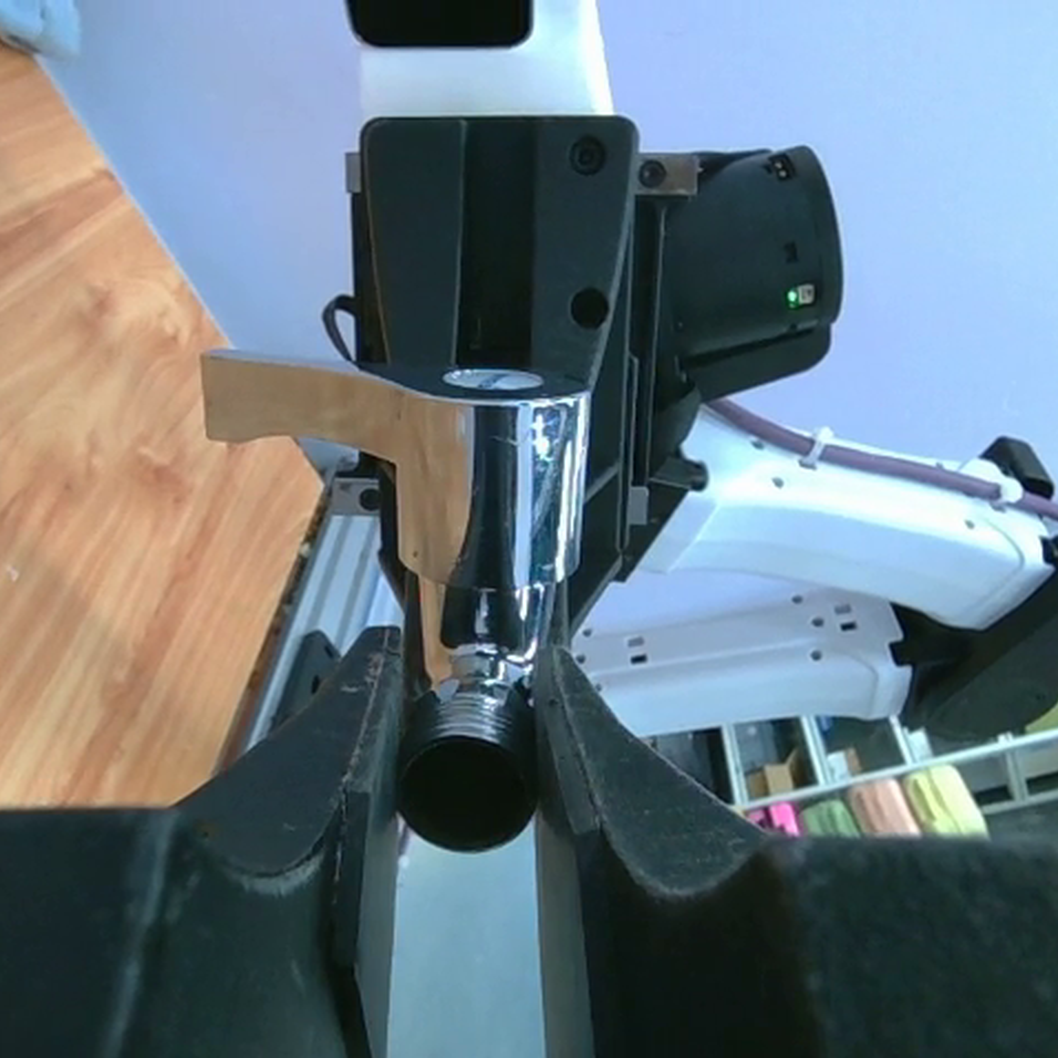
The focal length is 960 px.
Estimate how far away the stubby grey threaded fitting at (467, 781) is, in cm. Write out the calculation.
Real size ≈ 2.2 cm
Opposite edges: (467, 682), (467, 851)
Size in the image = 851 - 682 = 169 px
Depth = focal length * real size / size in the image = 960 * 2.2 / 169 = 12.5 cm
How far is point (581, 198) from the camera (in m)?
0.20
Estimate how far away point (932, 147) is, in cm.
62.2
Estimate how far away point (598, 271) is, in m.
0.20
